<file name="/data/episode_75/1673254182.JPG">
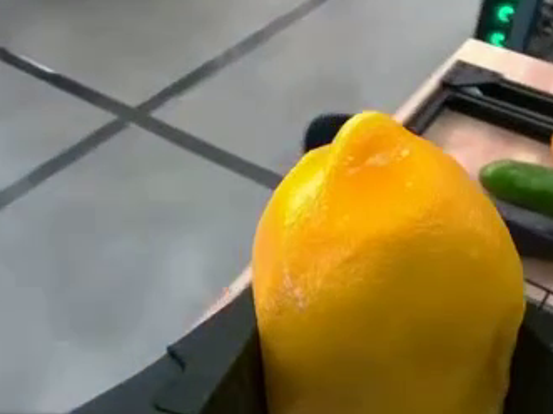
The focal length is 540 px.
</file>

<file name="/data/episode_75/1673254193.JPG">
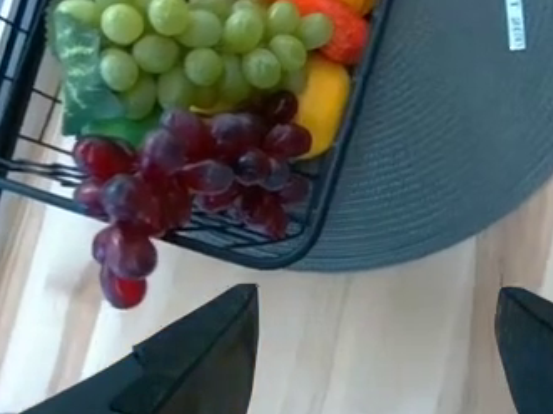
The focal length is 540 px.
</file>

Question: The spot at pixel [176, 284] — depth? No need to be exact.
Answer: 0.4 meters

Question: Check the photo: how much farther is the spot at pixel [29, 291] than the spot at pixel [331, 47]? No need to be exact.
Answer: 0.1 meters

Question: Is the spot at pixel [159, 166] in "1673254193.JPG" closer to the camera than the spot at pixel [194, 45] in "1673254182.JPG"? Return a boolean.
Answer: true

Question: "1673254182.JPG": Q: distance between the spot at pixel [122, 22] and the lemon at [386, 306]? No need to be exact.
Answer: 2.9 meters

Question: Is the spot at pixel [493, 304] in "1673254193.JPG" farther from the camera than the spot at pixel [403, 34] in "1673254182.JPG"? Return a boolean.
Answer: false

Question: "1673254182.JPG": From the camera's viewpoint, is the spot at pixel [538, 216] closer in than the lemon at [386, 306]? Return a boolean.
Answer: false

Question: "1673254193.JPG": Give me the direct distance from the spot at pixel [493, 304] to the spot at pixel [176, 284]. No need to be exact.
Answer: 0.2 meters

